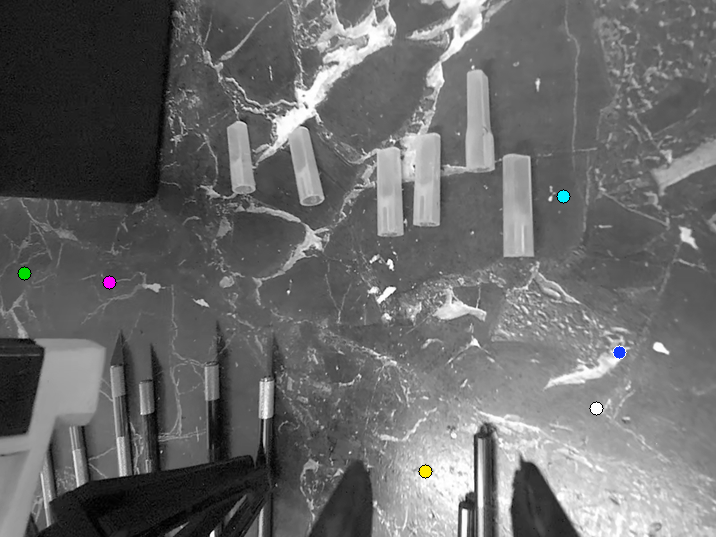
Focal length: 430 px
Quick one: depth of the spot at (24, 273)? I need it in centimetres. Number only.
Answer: 45.6
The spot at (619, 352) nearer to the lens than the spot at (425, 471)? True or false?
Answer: true
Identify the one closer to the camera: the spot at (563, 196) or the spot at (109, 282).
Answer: spot at (563, 196)
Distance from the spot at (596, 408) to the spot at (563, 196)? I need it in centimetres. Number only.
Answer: 8.1
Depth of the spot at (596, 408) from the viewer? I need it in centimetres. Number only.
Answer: 16.4
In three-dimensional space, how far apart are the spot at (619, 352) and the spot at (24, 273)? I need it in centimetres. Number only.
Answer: 49.6
